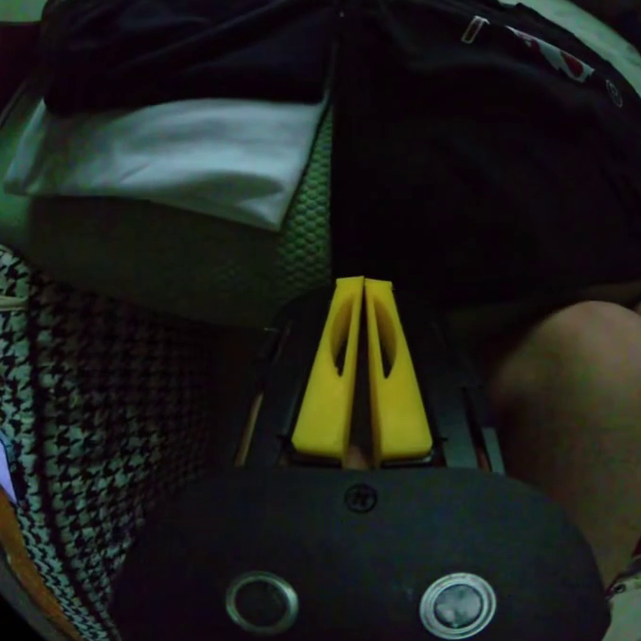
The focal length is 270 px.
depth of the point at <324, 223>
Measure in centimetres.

Roughly 22.1 centimetres from the viewpoint.

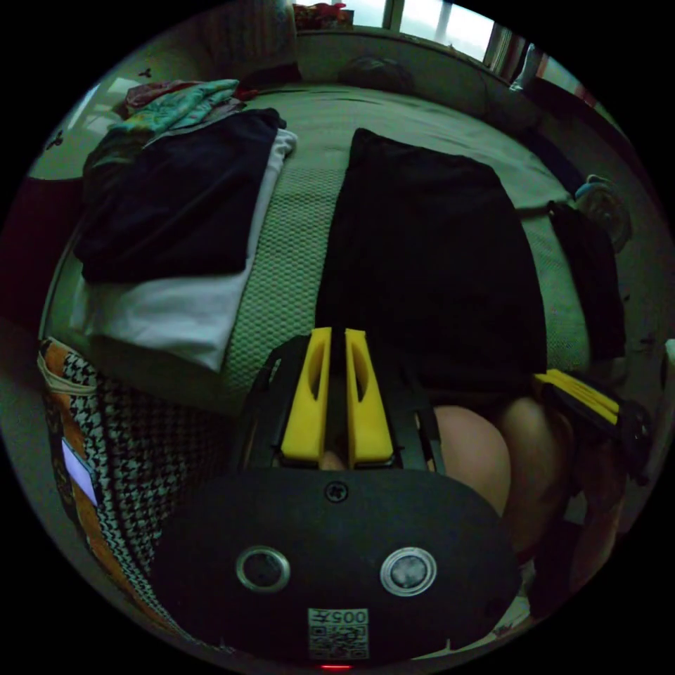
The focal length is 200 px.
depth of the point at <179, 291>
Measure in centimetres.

Roughly 22.5 centimetres from the viewpoint.

